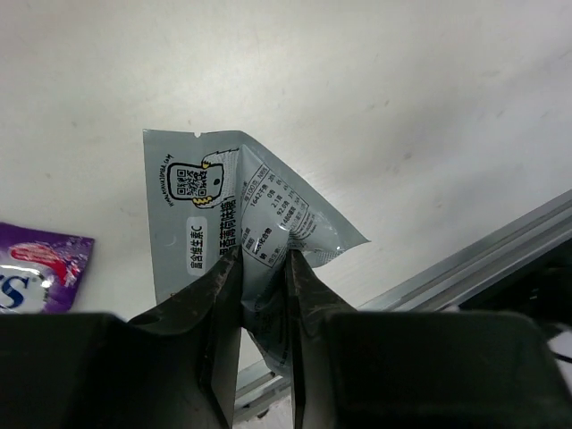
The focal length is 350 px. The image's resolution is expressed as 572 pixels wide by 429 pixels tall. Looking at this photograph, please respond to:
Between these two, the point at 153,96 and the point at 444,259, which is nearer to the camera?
the point at 153,96

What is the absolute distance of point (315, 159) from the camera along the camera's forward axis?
26.8 cm

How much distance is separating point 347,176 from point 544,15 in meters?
0.223

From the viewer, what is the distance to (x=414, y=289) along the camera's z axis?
0.320 metres

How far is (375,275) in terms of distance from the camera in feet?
1.000

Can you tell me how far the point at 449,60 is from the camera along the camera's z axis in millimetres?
281

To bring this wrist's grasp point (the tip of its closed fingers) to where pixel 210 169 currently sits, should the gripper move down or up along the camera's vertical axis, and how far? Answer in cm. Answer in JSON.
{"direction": "up", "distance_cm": 3.4}

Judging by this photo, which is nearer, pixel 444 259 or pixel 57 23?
pixel 57 23

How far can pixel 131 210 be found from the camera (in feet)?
0.788

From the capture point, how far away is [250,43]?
0.238 meters

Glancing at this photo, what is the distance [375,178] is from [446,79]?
0.100 metres

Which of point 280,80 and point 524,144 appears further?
point 524,144

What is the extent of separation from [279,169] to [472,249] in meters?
0.276

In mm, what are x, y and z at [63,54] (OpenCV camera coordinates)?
(-131, -99, 211)

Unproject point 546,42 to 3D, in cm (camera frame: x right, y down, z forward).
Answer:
(23.3, -15.3, 30.3)

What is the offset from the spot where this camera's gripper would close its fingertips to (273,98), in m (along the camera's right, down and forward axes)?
(0.002, -0.102, 0.101)

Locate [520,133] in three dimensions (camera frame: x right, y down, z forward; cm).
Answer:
(22.0, -7.7, 31.6)

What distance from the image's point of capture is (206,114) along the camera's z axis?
0.240 meters

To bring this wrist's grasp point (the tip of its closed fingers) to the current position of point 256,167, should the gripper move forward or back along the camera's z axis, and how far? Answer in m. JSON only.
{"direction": "back", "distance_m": 0.021}

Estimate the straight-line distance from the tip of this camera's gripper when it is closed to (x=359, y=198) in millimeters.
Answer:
157

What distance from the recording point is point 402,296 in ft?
1.046

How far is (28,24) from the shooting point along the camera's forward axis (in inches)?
8.01

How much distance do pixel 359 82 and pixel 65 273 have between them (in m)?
0.245

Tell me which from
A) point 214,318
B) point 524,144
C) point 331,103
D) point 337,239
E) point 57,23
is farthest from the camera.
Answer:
point 524,144

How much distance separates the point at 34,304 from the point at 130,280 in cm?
5.8

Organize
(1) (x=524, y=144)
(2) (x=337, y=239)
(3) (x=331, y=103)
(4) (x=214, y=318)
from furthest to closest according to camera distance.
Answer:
(1) (x=524, y=144), (3) (x=331, y=103), (2) (x=337, y=239), (4) (x=214, y=318)
